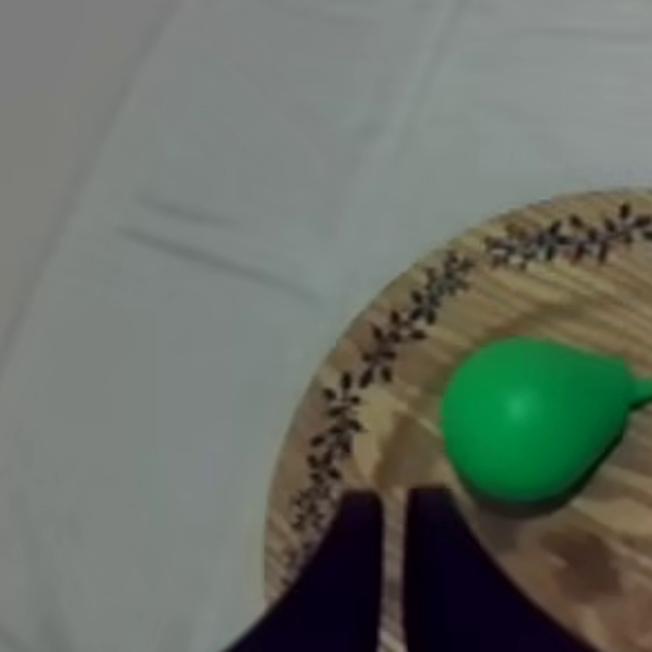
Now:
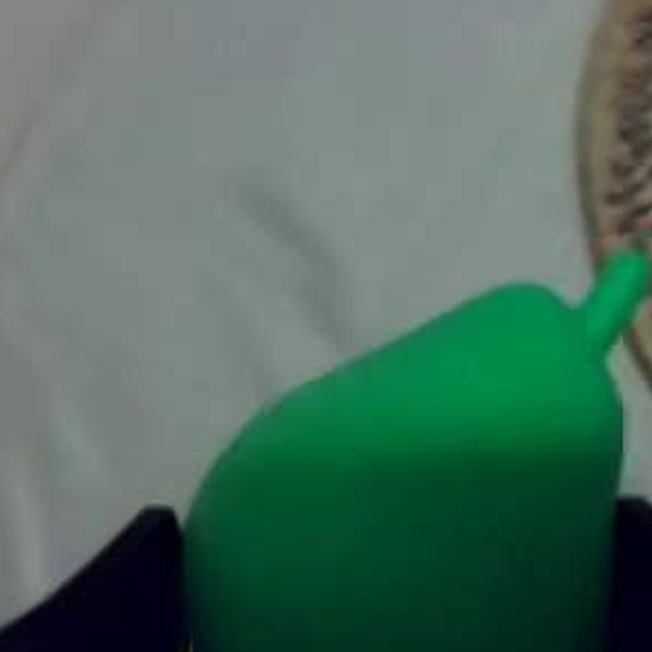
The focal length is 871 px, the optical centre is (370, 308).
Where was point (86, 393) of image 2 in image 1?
out of view
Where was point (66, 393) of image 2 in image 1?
out of view
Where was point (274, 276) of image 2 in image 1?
out of view
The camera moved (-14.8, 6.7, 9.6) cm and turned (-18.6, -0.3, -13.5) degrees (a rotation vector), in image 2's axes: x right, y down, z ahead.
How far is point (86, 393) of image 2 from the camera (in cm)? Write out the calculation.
Match in image 1: out of view, so can't triangulate
Estimated depth: about 42.4 cm
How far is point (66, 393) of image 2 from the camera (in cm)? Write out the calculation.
Match in image 1: out of view, so can't triangulate
Estimated depth: about 42.8 cm
